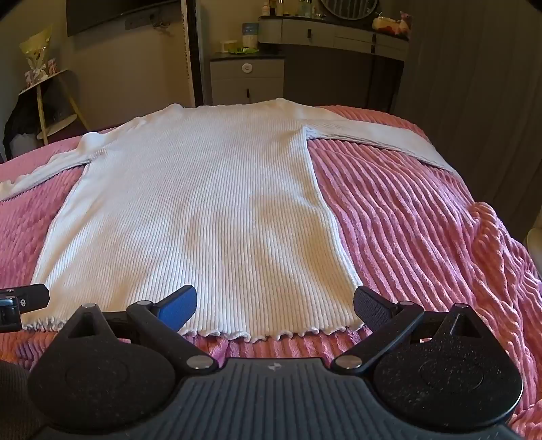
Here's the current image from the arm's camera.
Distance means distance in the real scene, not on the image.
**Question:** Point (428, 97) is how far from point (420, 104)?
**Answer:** 77 mm

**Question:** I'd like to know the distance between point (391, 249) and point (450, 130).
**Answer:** 1159 mm

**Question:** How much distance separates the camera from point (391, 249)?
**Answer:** 259 mm

